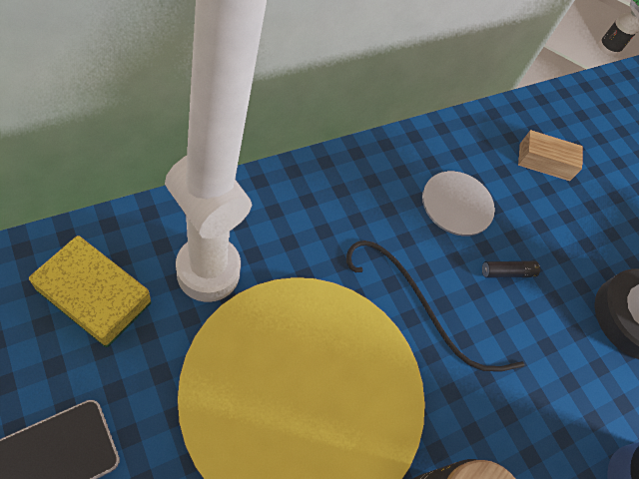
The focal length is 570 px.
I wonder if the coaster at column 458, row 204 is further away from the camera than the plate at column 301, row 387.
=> Yep.
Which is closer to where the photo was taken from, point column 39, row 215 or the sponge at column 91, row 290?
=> The sponge at column 91, row 290.
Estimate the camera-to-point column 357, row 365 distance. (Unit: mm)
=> Approximately 644 mm.
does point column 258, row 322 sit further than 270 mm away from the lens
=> Yep.
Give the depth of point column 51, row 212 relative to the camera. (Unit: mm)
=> Approximately 1041 mm.
